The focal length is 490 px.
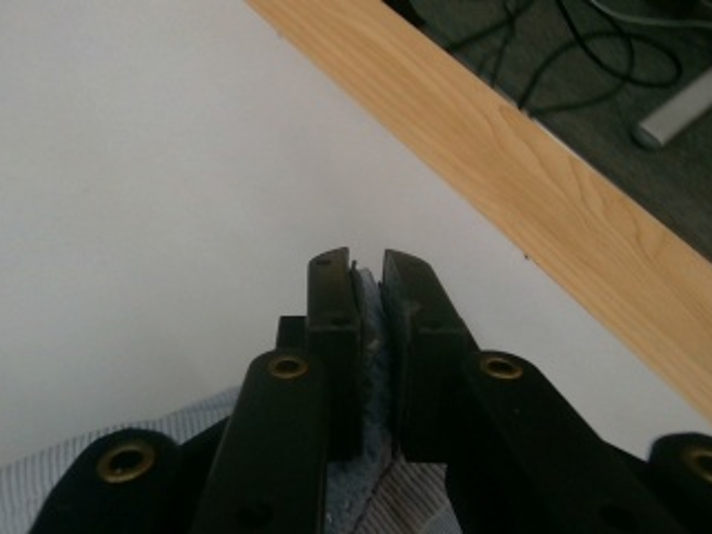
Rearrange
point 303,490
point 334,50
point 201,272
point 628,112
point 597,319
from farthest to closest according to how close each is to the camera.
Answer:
point 628,112
point 334,50
point 597,319
point 201,272
point 303,490

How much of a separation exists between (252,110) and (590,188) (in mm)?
209

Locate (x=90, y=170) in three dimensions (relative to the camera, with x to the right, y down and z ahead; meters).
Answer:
(-0.138, -0.050, 0.240)

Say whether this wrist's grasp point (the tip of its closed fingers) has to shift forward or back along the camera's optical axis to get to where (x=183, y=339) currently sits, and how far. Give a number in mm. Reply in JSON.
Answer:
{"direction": "forward", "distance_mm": 96}

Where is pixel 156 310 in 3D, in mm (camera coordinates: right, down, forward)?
(-91, 20, 213)

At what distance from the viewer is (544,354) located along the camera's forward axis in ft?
0.762

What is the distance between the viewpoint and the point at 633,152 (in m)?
1.216

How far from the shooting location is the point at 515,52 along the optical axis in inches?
52.05

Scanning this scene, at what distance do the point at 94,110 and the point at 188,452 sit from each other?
256mm

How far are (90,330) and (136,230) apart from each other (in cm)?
5.3

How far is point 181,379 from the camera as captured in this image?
202 mm

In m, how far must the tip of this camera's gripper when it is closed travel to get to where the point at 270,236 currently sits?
0.134

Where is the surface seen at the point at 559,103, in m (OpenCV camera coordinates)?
(0.509, -0.412, 1.256)

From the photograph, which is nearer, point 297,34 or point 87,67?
point 87,67

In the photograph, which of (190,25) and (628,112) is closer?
(190,25)

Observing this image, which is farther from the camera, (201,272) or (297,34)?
(297,34)

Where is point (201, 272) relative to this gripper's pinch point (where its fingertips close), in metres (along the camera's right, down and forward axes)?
(-0.073, -0.004, 0.112)

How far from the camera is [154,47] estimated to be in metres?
0.283

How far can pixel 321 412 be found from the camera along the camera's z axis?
0.209ft

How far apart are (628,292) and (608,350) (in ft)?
0.183

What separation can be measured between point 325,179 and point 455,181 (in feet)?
0.274

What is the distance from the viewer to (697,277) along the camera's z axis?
0.947ft

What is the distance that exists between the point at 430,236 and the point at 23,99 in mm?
236

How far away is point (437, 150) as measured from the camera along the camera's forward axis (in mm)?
303

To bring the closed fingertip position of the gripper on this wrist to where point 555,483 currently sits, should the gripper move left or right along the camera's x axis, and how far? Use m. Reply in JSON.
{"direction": "right", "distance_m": 0.021}

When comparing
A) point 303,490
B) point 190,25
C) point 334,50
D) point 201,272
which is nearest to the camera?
point 303,490

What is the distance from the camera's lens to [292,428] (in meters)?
0.060
